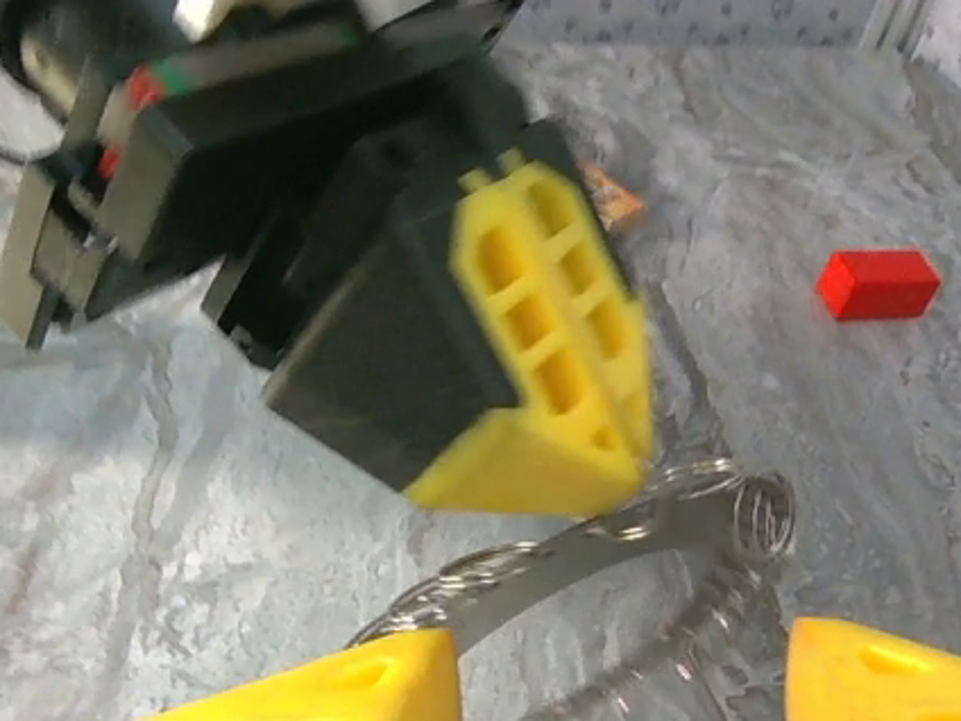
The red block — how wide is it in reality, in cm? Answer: about 3.8 cm
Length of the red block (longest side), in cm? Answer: about 6.9 cm
